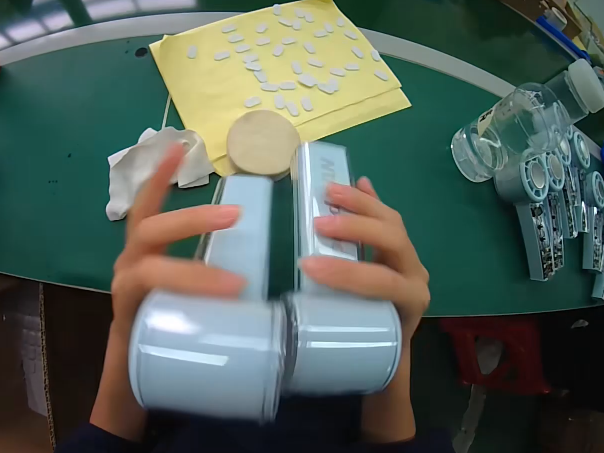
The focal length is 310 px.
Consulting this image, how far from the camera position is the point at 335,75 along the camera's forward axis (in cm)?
30.7

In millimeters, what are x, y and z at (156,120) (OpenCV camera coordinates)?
(-137, -107, 265)

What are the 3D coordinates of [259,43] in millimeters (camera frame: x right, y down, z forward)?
(-36, -203, 296)

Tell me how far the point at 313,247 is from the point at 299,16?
0.301 metres

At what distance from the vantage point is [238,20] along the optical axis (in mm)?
295

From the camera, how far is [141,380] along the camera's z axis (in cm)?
9.1

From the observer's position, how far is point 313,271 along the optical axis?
0.146m

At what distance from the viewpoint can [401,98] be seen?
317mm

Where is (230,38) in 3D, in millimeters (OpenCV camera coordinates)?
(-66, -209, 288)

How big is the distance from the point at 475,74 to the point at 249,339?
0.952m

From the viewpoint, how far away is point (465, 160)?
308mm

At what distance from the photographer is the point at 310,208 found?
0.582ft

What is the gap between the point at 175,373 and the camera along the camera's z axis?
0.306ft

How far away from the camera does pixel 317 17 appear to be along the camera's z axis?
12.43 inches
